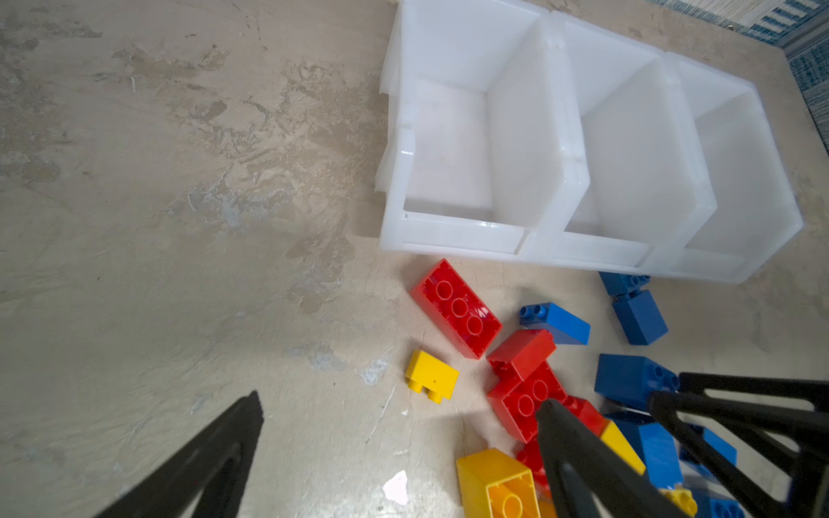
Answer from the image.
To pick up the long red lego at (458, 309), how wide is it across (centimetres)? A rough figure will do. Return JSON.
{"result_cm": 4}
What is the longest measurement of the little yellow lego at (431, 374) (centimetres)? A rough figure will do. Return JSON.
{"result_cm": 4}
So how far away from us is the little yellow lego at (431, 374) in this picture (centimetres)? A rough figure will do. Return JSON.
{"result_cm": 20}
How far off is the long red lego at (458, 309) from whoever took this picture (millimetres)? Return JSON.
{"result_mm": 215}
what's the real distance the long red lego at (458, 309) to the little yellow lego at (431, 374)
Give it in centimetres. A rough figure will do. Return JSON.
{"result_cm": 5}
